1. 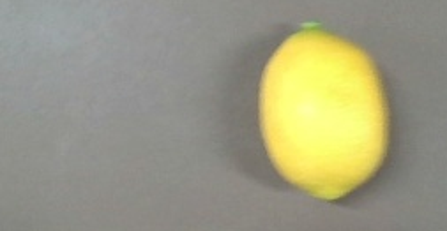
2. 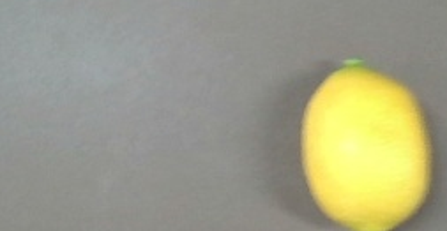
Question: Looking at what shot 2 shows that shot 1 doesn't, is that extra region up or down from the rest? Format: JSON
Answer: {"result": "up"}

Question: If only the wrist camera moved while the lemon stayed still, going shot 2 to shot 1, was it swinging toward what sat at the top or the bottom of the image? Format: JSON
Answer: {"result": "the bottom"}

